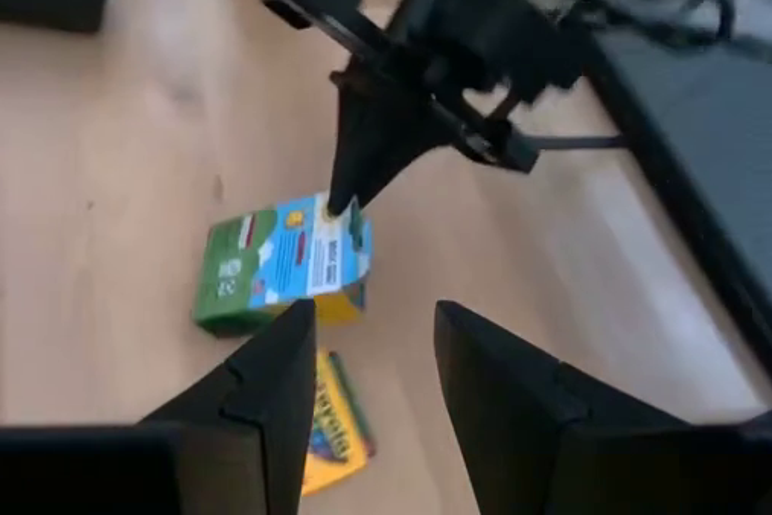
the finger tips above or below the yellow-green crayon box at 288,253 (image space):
below
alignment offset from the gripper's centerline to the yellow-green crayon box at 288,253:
left by 1.5 inches, down by 2.1 inches
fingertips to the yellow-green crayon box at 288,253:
7.2 inches
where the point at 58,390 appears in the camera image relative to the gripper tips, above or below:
below
